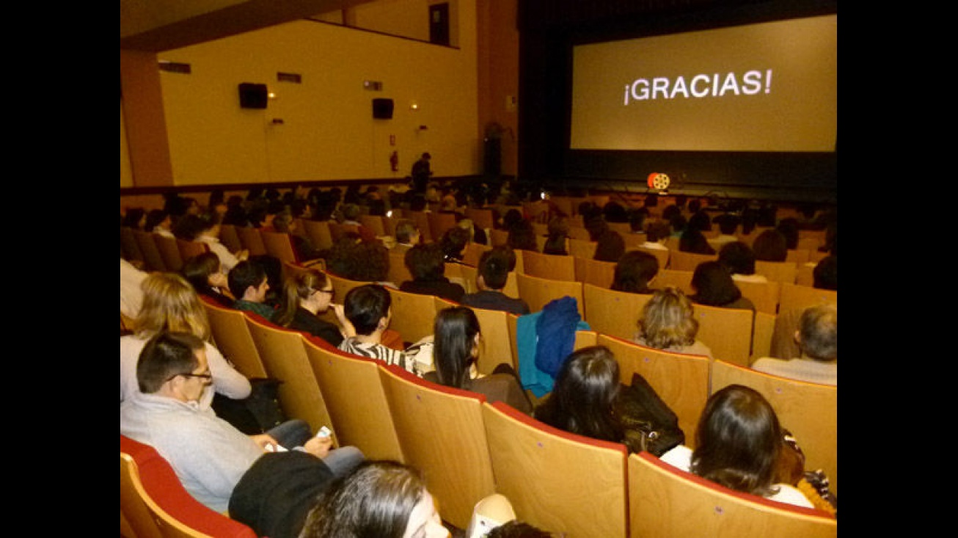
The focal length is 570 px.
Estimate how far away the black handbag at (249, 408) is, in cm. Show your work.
Endpoints: (211, 406), (281, 406)
Physical size ≈ 30.4 cm
Size in the image = 281 - 211 = 70 px
Distance from the camera = focal length · physical size / size in the image = 570 · 30.4 / 70 = 247.5 cm
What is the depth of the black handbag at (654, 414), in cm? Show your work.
Endpoints: (633, 373), (673, 449)
Physical size ≈ 29.3 cm
Size in the image = √((673 - 633)² + (449 - 373)²) = 86 px
Distance from the camera = focal length · physical size / size in the image = 570 · 29.3 / 86 = 194.2 cm
